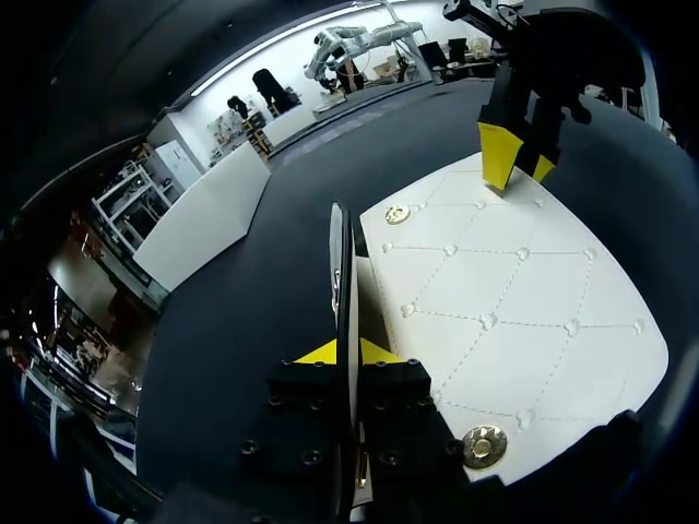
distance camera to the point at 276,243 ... 343 mm
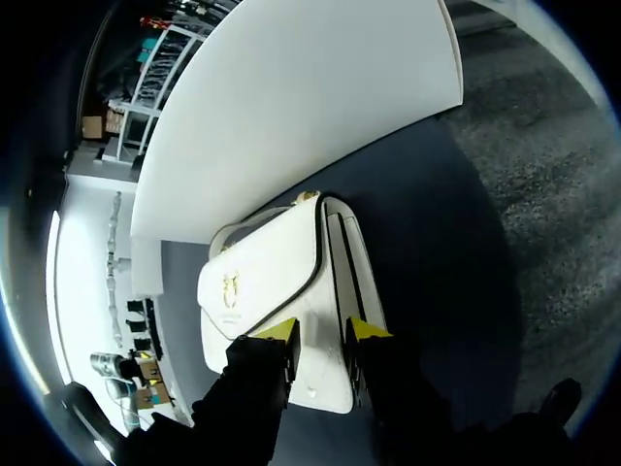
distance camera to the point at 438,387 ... 103 mm
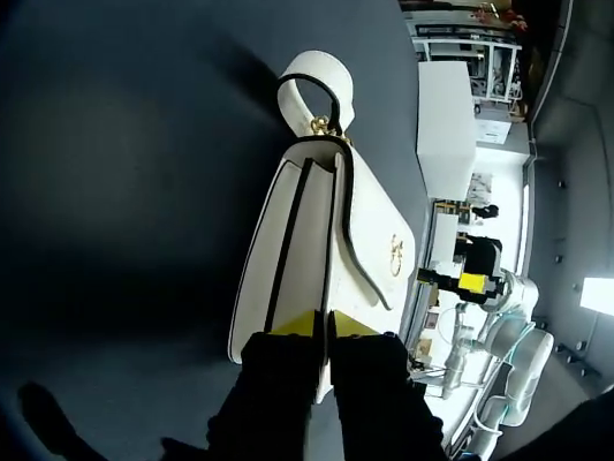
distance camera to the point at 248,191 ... 128 mm
